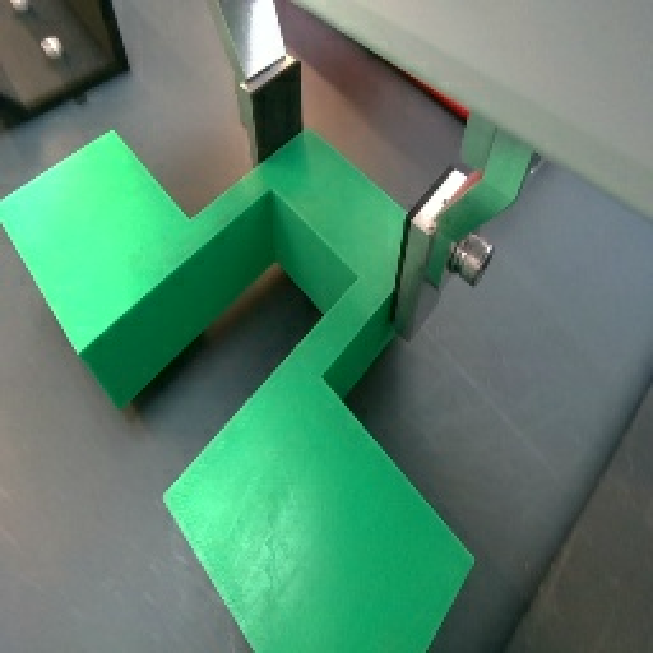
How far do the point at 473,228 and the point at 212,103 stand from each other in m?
0.166

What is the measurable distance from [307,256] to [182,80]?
0.449ft

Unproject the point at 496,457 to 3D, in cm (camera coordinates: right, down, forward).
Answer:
(6.3, 3.5, 14.0)

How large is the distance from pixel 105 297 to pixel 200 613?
0.080m

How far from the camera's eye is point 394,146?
210 mm

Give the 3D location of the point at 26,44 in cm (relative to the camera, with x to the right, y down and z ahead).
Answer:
(-16.9, -12.2, 22.8)

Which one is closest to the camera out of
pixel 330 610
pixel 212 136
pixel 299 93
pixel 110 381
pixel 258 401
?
pixel 330 610

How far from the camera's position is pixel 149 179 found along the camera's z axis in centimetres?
15.3

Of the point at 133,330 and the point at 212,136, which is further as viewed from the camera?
the point at 212,136

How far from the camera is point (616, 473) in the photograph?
12.7 cm

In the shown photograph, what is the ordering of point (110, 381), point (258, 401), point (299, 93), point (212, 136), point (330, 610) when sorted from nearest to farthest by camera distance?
1. point (330, 610)
2. point (258, 401)
3. point (110, 381)
4. point (299, 93)
5. point (212, 136)

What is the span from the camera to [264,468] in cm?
10.7

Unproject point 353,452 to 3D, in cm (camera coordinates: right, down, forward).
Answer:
(0.9, 2.6, 11.0)

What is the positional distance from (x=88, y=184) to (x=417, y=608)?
154 millimetres

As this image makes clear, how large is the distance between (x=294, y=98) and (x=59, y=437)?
12.7cm

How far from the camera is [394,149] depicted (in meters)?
0.209

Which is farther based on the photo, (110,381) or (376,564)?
(110,381)

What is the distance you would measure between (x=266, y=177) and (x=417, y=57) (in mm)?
93

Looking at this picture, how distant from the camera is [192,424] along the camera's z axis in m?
0.142

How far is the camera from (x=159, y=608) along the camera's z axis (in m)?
0.117

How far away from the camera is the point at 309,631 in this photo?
0.300 feet

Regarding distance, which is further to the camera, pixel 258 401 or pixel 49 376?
pixel 49 376

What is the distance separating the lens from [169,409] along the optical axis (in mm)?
144
